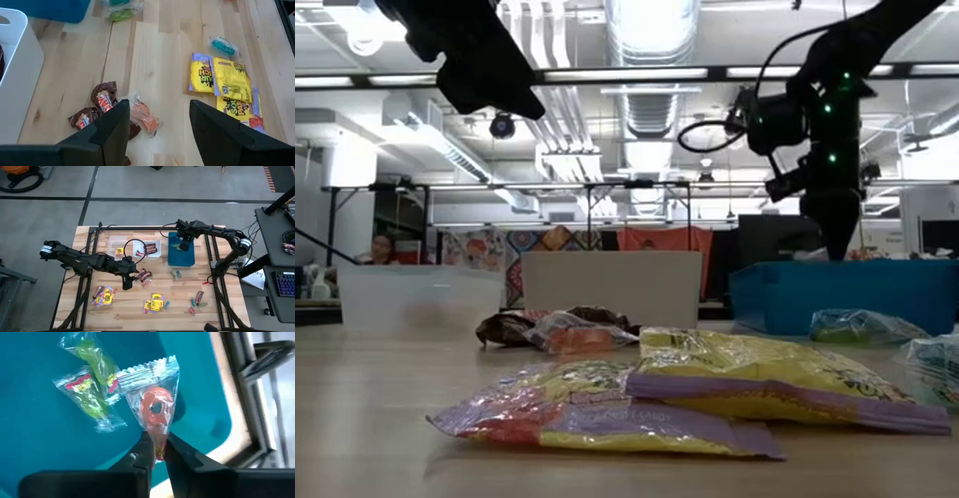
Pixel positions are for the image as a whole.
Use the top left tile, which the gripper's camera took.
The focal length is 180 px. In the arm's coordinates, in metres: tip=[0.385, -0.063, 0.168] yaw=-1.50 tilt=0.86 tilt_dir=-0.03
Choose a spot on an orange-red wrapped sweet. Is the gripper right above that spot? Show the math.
Orange-red wrapped sweet: pixel (143, 118)
Where the gripper would land: (137, 146)
Error right in the image ~ 0.008 m
Error up in the image ~ 0.036 m
Image right, in the arm's axes = (cos(yaw), sin(yaw)) = (cos(-1.50), sin(-1.50)) = (0.071, -0.997)
Image up, in the arm's axes = (-sin(yaw), cos(yaw)) = (0.997, 0.071)
Move = error right * image right + error up * image up = 0.008 * (0.071, -0.997) + 0.036 * (0.997, 0.071) = (0.036, -0.005) m
Goal = tip + move = (0.385, -0.063) + (0.036, -0.005) = (0.421, -0.068) m
Distance to move = sqrt(0.036**2 + (-0.005)**2) = 0.036 m
Lined up (within 0.02 m)? 0.036 >= 0.02, so no
